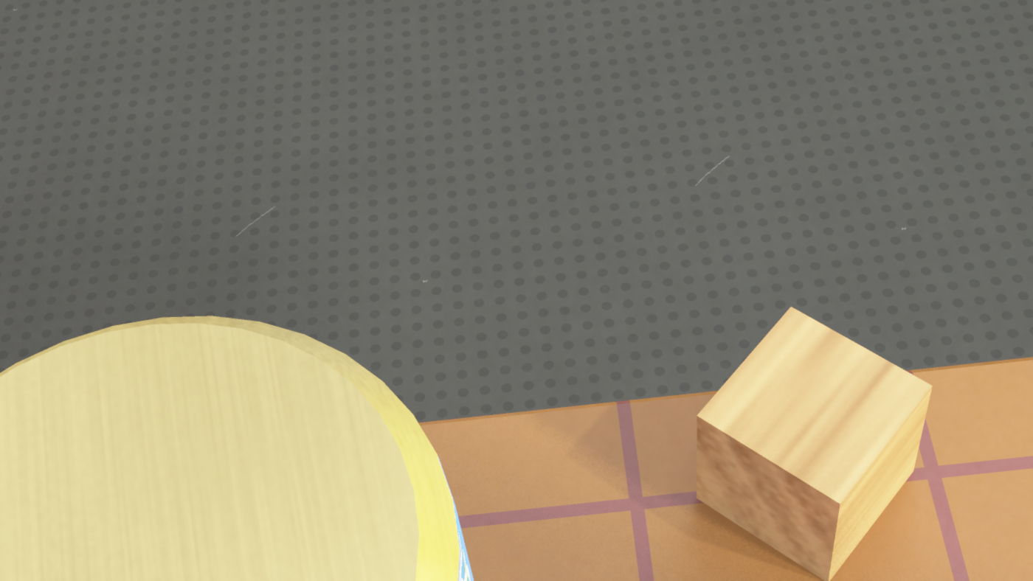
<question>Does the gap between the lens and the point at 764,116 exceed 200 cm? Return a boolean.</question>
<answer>False</answer>
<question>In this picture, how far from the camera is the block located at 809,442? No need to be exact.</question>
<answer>27 cm.</answer>
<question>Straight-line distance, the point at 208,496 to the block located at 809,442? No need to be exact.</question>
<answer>12 cm.</answer>
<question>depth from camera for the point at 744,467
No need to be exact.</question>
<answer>28 cm.</answer>
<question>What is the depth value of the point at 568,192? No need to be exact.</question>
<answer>119 cm.</answer>
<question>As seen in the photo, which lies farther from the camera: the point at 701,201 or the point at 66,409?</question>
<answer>The point at 701,201.</answer>
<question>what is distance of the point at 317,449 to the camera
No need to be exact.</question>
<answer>18 cm.</answer>
